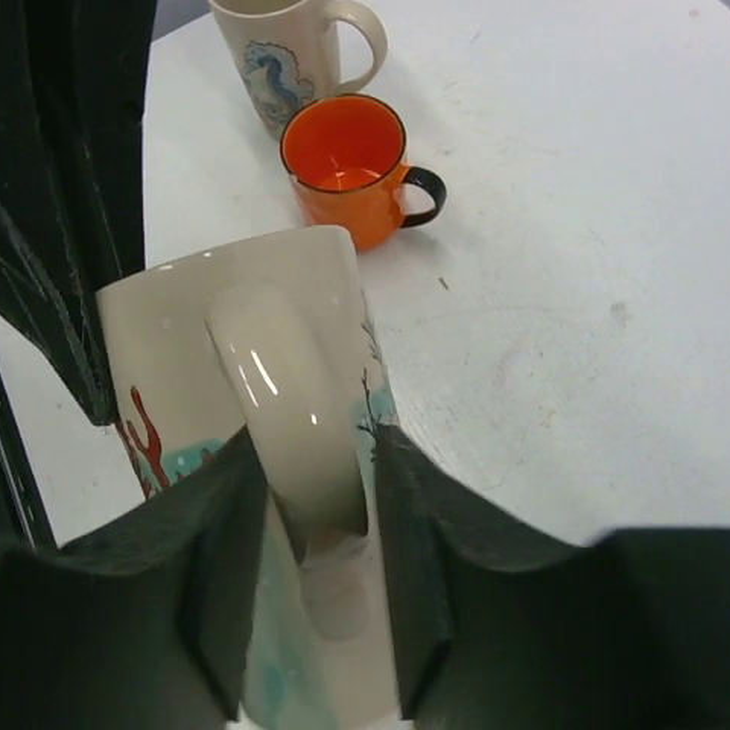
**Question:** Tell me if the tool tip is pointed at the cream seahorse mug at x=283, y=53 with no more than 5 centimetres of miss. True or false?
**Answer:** False.

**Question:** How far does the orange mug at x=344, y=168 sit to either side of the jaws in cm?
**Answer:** With respect to the gripper tips, the lateral displacement of the orange mug at x=344, y=168 is 1.2 centimetres right.

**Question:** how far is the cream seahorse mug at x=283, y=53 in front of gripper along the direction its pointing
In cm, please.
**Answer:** To be level with the cream seahorse mug at x=283, y=53, the gripper must still advance 36.2 centimetres.

